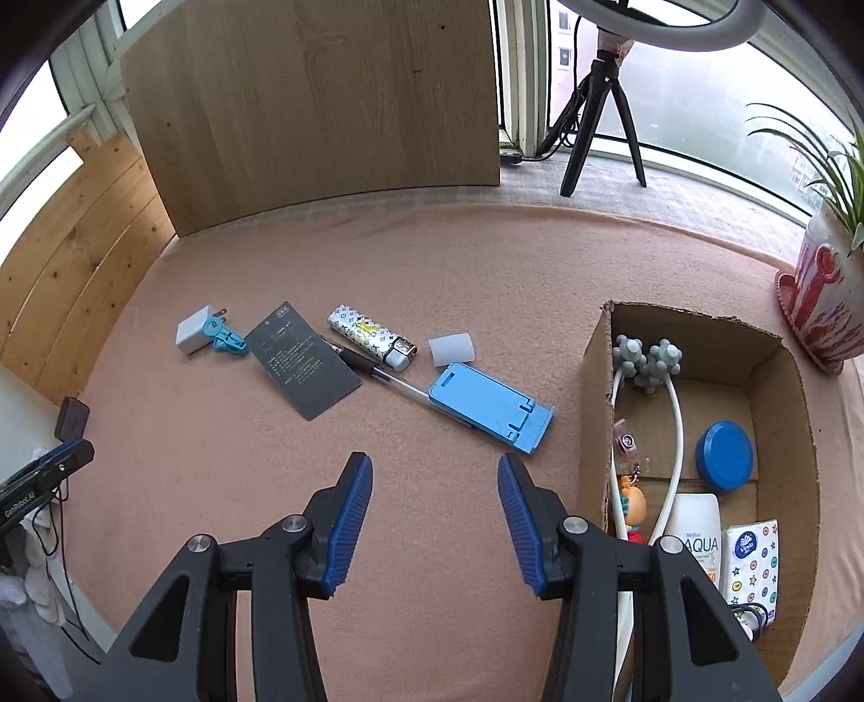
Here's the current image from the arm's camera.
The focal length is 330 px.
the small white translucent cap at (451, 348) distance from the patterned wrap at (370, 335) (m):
0.06
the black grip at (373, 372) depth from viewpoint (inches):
9
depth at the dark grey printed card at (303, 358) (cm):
24
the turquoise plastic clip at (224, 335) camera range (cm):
26
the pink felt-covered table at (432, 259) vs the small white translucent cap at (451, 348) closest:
small white translucent cap
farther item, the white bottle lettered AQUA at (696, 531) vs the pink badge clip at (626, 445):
pink badge clip
